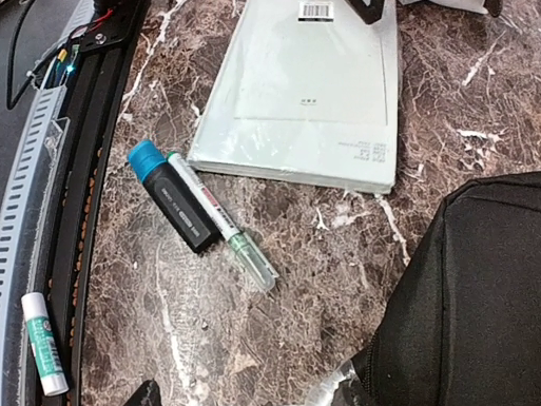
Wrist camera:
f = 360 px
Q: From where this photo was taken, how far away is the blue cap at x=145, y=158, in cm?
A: From the lens, the blue cap at x=145, y=158 is about 26.7 cm away.
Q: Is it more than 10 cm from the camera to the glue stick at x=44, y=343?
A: yes
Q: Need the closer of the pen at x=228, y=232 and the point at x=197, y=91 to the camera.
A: The pen at x=228, y=232 and the point at x=197, y=91 differ in depth, and the closer of them is the pen at x=228, y=232.
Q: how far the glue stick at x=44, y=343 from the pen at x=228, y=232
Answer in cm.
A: The glue stick at x=44, y=343 and the pen at x=228, y=232 sit about 16.6 cm from each other.
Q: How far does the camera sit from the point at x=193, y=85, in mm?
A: The camera sees the point at x=193, y=85 at a depth of 318 mm.
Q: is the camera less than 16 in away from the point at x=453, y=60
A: yes
